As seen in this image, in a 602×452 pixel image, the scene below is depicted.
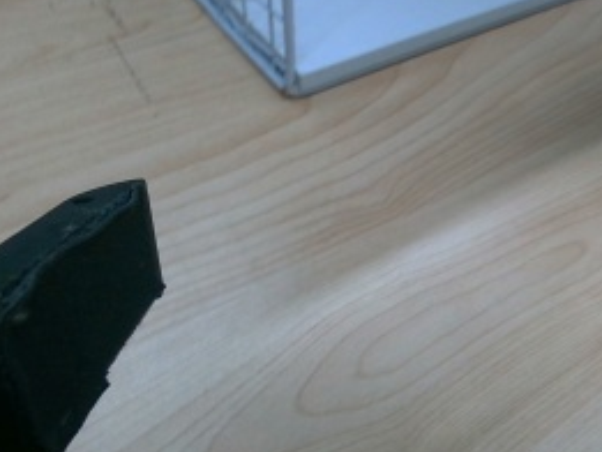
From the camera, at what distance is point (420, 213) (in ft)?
0.641

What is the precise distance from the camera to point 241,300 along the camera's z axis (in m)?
0.175

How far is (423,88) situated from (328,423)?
0.543ft

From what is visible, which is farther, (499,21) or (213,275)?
(499,21)

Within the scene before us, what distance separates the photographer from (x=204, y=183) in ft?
0.679

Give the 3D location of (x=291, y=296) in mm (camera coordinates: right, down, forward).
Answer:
(-3, 24, 175)

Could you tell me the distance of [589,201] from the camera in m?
0.196

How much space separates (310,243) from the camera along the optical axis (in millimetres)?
188

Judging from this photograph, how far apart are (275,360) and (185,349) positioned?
0.094 ft

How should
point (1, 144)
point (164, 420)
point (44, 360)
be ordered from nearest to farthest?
1. point (44, 360)
2. point (164, 420)
3. point (1, 144)

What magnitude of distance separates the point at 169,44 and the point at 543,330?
223 mm

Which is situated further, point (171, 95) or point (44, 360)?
point (171, 95)

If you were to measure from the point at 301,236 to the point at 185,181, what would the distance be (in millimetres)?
54

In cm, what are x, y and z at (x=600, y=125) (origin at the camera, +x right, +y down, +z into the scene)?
(14.6, -4.9, 22.5)

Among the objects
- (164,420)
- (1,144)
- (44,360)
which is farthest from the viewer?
(1,144)

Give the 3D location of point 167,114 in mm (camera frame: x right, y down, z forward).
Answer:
(-59, -50, 232)

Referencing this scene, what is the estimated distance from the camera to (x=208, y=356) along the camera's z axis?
0.163 m

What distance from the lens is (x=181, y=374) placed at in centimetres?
16.0

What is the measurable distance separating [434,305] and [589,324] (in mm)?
55

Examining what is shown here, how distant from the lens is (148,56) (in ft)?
0.848

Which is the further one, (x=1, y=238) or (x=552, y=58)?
(x=552, y=58)

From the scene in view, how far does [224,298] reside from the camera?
6.90 inches

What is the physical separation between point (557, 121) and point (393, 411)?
0.163 metres
